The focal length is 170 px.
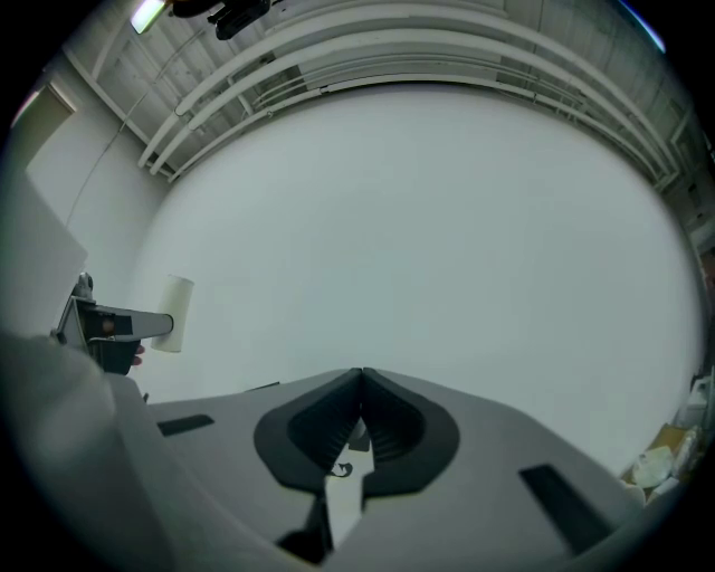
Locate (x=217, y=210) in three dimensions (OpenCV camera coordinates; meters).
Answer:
(-0.542, -0.285, 0.503)

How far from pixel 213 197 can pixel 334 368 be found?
828 millimetres

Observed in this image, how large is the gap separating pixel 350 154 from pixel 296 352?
1.726 feet

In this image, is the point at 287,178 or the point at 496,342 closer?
the point at 496,342

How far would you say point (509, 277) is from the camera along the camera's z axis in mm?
230

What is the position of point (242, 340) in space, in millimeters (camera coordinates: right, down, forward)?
(-234, 112, 293)

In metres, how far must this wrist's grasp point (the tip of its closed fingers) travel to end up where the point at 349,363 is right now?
0.154

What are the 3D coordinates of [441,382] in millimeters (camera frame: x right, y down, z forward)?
(120, 142, 210)

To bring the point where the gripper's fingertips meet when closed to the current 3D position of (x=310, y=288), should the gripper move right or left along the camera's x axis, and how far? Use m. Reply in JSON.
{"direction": "left", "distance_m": 0.081}

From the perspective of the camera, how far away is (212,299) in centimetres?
34.6

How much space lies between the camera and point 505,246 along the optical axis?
24.7cm

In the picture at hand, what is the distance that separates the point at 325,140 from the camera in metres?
0.478

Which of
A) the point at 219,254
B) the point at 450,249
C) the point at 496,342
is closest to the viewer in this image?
the point at 496,342

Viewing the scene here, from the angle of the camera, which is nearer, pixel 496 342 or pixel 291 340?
pixel 496 342

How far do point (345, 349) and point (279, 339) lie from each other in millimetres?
124

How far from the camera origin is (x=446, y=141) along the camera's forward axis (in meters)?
0.374

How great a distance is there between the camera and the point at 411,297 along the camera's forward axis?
255mm

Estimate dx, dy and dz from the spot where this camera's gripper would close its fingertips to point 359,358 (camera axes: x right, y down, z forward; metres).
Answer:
(0.007, 0.059, 0.138)

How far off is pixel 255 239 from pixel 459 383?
0.510m

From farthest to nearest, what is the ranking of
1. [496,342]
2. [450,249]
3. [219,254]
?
1. [219,254]
2. [450,249]
3. [496,342]

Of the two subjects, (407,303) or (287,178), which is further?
(287,178)

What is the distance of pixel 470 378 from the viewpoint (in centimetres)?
20.2

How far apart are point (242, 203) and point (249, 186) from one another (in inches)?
3.47

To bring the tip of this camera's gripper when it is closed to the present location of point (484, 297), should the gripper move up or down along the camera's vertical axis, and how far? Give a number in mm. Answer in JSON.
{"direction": "up", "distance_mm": 32}

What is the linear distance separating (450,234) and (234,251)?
0.507 m

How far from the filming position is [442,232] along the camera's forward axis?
278mm

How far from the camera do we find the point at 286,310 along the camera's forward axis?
29.2 cm
